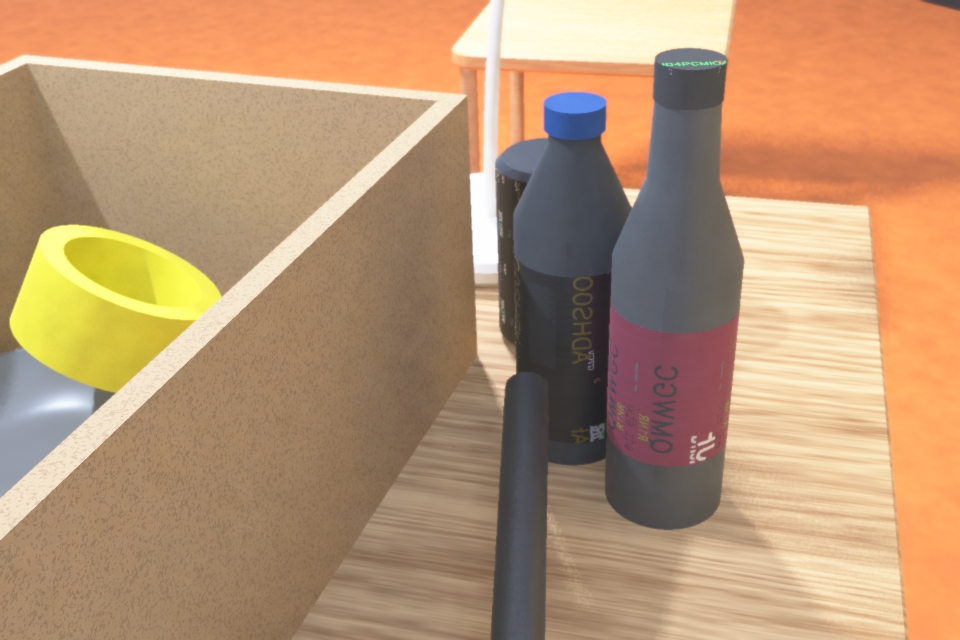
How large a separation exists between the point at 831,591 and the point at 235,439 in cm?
28.3

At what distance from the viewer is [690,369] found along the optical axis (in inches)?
20.00

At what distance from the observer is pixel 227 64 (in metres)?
3.261

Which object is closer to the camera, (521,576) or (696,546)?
(521,576)

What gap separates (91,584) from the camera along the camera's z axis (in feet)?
1.163

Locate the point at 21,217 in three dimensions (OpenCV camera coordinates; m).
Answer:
(-0.291, -0.065, 0.708)

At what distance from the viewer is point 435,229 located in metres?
0.599

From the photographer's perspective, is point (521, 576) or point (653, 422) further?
point (653, 422)

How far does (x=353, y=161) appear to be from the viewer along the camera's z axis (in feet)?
2.124

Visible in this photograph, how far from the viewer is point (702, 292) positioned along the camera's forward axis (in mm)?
488

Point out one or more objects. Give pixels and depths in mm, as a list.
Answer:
- bottle [569,274]: 544 mm

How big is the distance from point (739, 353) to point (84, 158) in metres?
0.434

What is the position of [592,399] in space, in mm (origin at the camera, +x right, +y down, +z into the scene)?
(59, 42, 583)

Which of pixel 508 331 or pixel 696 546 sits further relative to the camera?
pixel 508 331

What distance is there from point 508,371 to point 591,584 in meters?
0.187

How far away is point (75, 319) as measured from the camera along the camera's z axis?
0.562 metres

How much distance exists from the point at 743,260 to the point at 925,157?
7.275 feet

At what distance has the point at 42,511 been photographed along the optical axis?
0.327 meters
